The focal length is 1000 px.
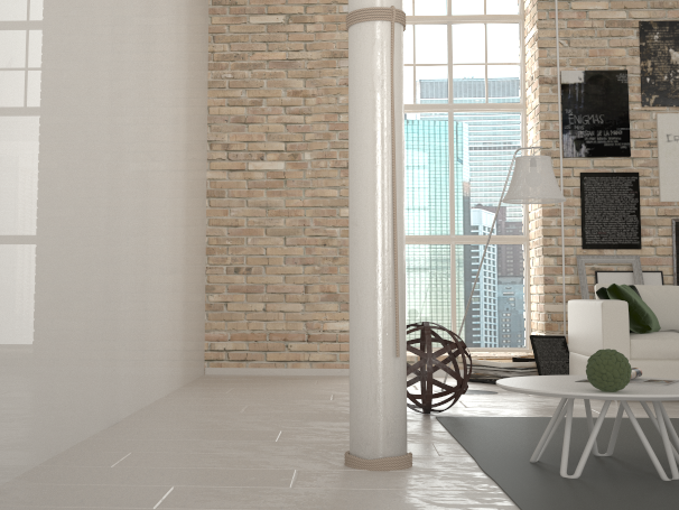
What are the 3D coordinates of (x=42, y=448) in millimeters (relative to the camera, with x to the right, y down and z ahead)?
(-1243, 808, 4175)

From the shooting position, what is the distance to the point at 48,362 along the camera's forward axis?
13.9 ft

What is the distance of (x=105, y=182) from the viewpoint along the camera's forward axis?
5.21 m

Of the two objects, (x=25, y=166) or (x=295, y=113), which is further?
(x=295, y=113)

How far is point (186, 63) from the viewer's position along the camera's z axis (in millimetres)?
7792

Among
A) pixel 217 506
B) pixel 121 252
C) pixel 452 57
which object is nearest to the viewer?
pixel 217 506

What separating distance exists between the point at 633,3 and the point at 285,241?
12.4 ft

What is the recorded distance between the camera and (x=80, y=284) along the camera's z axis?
4.73 metres

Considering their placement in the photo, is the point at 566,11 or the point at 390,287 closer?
the point at 390,287

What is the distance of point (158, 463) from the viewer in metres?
4.20

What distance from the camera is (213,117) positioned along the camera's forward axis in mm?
8982

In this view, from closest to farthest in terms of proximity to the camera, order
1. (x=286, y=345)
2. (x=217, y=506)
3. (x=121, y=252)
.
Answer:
(x=217, y=506)
(x=121, y=252)
(x=286, y=345)

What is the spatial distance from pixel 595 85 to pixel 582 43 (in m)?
0.41

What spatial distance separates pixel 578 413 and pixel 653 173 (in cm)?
349

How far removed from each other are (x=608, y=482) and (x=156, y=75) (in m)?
4.06

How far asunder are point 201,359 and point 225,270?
82cm

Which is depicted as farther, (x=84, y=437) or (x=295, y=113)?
(x=295, y=113)

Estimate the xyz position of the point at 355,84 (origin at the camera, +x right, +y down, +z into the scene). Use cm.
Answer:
(7, -72, 421)

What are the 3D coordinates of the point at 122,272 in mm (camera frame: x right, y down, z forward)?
(-1232, 101, 5632)

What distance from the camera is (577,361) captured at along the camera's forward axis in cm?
753

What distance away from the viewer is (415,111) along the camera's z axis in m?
9.65

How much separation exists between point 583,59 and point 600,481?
5.86m

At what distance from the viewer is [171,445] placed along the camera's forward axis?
4.70 meters
